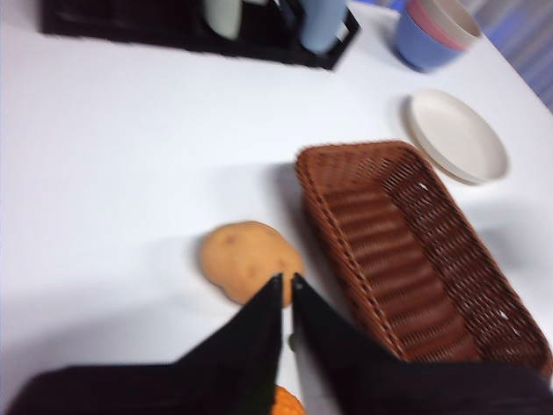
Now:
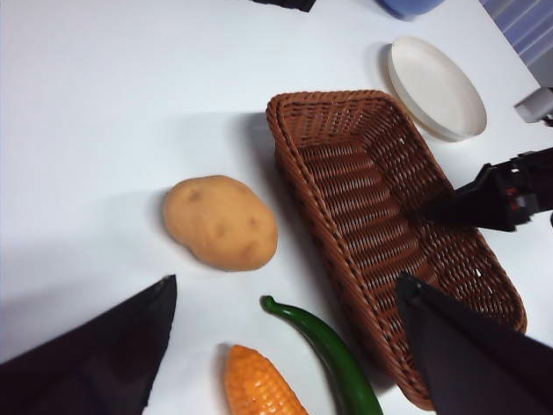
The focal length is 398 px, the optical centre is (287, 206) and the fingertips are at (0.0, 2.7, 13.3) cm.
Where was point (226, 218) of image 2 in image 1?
[257, 260]
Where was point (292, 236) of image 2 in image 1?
[318, 278]
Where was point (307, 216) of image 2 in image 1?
[332, 258]
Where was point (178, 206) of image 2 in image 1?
[214, 249]
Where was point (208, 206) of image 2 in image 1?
[241, 249]
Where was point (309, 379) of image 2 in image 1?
out of view
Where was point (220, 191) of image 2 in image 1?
[251, 235]
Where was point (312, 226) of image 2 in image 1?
[337, 267]
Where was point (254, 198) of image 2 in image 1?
[282, 241]
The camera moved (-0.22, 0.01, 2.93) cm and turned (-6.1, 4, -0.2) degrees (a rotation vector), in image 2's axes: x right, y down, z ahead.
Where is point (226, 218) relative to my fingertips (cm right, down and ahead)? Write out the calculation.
Same point in image 1: (257, 260)
Lens distortion: small
Without the rotation = (257, 260) rotated by (6.1, -4, 0.2) degrees = (229, 217)
Shift in x = 229 - 226 = 3 px, too small to triangulate
Depth: about 29.4 cm
Right of the camera = (x - centre x) * depth / focal length = (226 - 287) * 29.4 / 398 = -4.5 cm
Down from the camera = (y - centre y) * depth / focal length = (218 - 206) * 29.4 / 398 = 0.9 cm
Offset = (right, down, depth) - fingertips = (-4.5, 0.9, 29.4) - (0.0, 2.7, 13.3) = (-4.5, -1.8, 16.1) cm
If I closed now, would that point be between the fingertips? no
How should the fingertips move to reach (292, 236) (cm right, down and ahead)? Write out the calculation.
Same point in image 1: (318, 278)
Lens distortion: small
Without the rotation = (318, 278) rotated by (6.1, -4, 0.2) degrees = (290, 235)
Shift in x = 290 - 292 = -2 px, too small to triangulate
Depth: about 38.5 cm
Right of the camera = (x - centre x) * depth / focal length = (292 - 287) * 38.5 / 398 = 0.5 cm
Down from the camera = (y - centre y) * depth / focal length = (236 - 206) * 38.5 / 398 = 2.9 cm
Offset = (right, down, depth) - fingertips = (0.5, 2.9, 38.5) - (0.0, 2.7, 13.3) = (0.5, 0.2, 25.2) cm
If I closed now, would that point be between the fingertips? no
